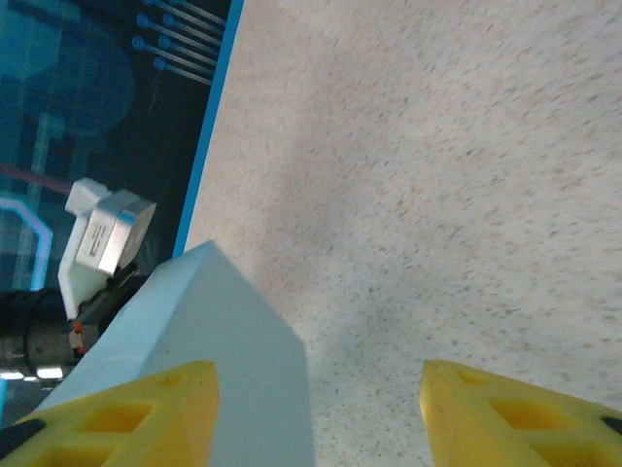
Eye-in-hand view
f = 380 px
> The spot at pixel <234, 219> or the spot at pixel <211, 257>: which one is farther away from the camera? Return JSON.
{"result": "spot at pixel <234, 219>"}
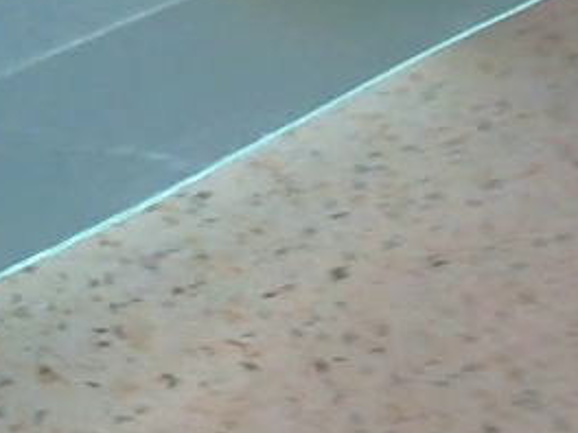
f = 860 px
> The spot at pixel <565, 73> or the spot at pixel <88, 141>: which one is farther away from the camera? Return JSON.
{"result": "spot at pixel <565, 73>"}
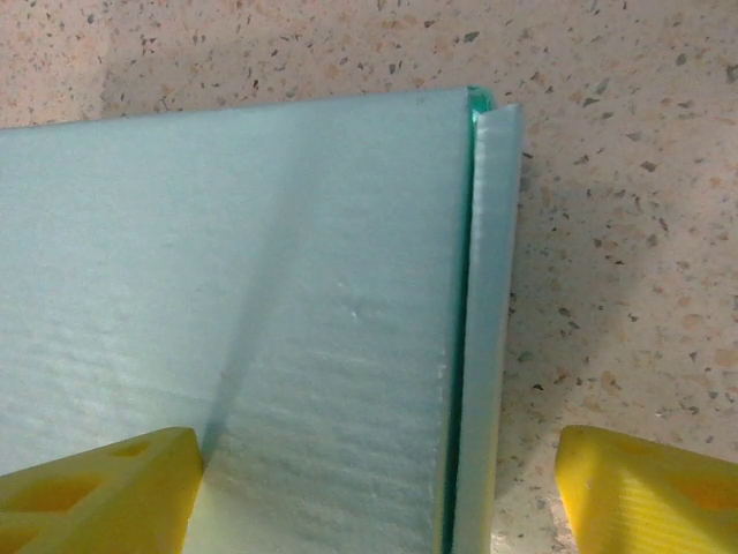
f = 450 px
> The spot at pixel <504, 523> or the spot at pixel <345, 274>: which one is farther away from the camera? Return JSON.
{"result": "spot at pixel <504, 523>"}
